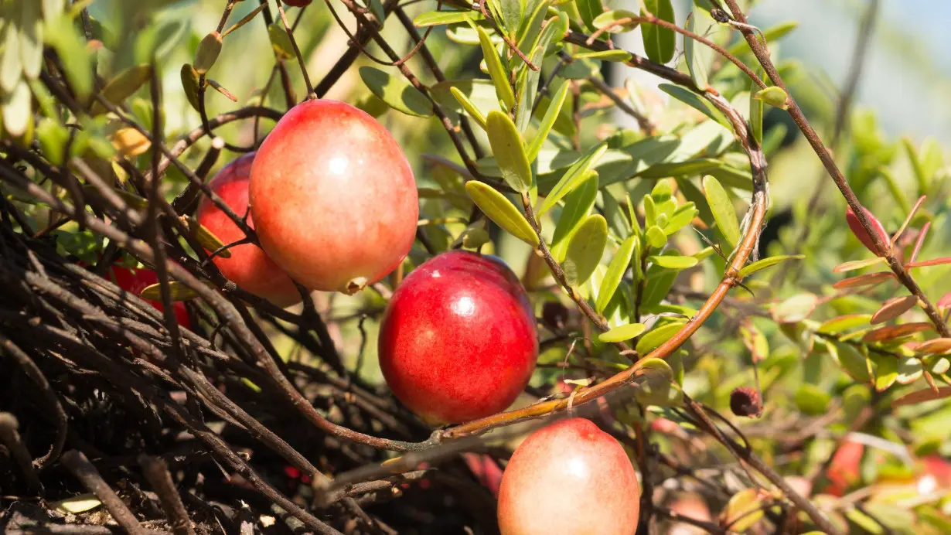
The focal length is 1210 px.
Q1. How much distance separates the camera from the reddish leaf at (x=896, y=332)? A rough figure will do.
A1. roughly 6 inches

Q2. what's the real distance the reddish leaf at (x=896, y=332) to the small oval leaf at (x=509, y=151)
A rough figure will do.
A2. roughly 2 inches

Q3. Let me know the depth of the ripening cranberry at (x=334, y=197). A rough figure will do.
A3. roughly 5 inches

Q4. What distance separates the small oval leaf at (x=509, y=151) from the camera? A rough figure will do.
A4. roughly 5 inches

Q5. Say the depth of the surface at (x=5, y=76). A rough figure will do.
A5. roughly 4 inches

Q6. The surface at (x=345, y=226) — depth? A rough figure will do.
A6. roughly 5 inches

Q7. Along the viewing direction, how far away is the surface at (x=446, y=288)? A rough figure will do.
A7. roughly 5 inches

Q8. Camera-to-surface at (x=642, y=266) range? A rough figure will do.
A8. roughly 5 inches

